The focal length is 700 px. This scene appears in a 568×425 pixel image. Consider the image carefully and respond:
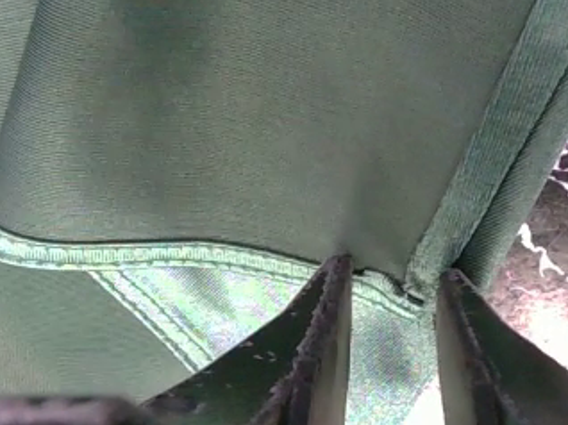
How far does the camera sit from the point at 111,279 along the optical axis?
0.560 ft

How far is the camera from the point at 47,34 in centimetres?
13.2

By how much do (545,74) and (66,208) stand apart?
0.334ft

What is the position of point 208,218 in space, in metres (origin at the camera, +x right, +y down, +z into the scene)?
(-0.016, 0.001, 0.153)

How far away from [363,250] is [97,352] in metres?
0.082

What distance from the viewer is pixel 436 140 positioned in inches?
5.01

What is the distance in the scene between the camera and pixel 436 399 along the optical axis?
173mm

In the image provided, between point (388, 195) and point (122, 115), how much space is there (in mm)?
54

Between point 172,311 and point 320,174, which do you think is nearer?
point 320,174

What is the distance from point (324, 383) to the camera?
0.101 meters

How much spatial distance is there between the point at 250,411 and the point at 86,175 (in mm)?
86

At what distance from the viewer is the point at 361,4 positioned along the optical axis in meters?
0.116

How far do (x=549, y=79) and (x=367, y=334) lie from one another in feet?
0.242

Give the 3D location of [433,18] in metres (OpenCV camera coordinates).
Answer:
(0.025, -0.033, 0.114)

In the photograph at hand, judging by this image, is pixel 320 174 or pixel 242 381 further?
pixel 320 174

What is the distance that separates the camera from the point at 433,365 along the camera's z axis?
162mm

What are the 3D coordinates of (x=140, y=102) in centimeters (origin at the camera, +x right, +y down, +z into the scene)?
(-2.7, -2.1, 13.8)

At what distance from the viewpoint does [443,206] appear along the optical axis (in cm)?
13.4

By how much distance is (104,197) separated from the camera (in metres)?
0.153

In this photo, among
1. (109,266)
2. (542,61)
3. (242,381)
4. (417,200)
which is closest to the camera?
(242,381)

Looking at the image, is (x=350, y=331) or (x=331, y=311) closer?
(x=331, y=311)

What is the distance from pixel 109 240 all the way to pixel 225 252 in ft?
0.083

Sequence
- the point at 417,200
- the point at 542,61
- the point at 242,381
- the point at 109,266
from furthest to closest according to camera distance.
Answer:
the point at 109,266 > the point at 417,200 > the point at 542,61 > the point at 242,381
